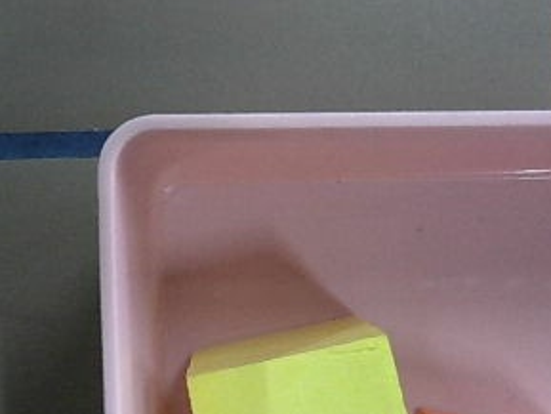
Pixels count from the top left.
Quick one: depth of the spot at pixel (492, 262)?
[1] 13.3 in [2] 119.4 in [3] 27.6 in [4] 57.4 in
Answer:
1
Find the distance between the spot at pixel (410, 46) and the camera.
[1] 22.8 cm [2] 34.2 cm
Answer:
2
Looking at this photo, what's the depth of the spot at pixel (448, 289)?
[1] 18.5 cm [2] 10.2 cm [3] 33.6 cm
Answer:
3
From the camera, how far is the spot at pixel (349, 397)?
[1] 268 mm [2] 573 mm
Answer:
1
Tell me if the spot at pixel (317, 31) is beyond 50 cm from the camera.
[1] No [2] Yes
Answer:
1
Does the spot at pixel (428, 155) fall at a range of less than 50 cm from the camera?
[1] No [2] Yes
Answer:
2
